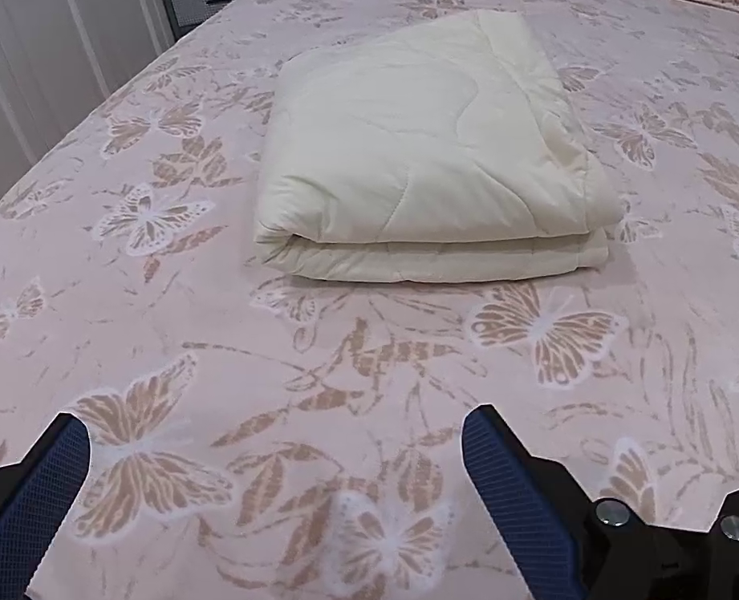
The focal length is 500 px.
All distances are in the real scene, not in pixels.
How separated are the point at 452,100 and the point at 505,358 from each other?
0.181 metres

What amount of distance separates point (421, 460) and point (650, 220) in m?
0.304

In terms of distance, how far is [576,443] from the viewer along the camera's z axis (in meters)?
0.266

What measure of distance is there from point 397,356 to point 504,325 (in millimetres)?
77

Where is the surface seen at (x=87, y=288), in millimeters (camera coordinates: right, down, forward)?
(-235, -8, 366)

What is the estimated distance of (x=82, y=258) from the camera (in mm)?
391

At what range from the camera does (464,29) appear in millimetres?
398

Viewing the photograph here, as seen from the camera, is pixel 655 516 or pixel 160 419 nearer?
pixel 655 516

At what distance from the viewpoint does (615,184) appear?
434 millimetres

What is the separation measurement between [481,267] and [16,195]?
0.537 metres

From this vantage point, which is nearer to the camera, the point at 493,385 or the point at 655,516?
the point at 655,516

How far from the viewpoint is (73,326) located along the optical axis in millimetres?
335

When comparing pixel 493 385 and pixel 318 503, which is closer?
pixel 318 503

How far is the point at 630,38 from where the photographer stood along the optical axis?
0.733 m

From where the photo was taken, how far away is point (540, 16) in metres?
0.801

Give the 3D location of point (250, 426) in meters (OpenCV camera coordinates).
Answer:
(-0.069, 0.076, 0.282)

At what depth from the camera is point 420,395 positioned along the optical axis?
29.6cm

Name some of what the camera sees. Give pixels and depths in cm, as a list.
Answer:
- puffy cream quilt (425, 168): 30.3 cm
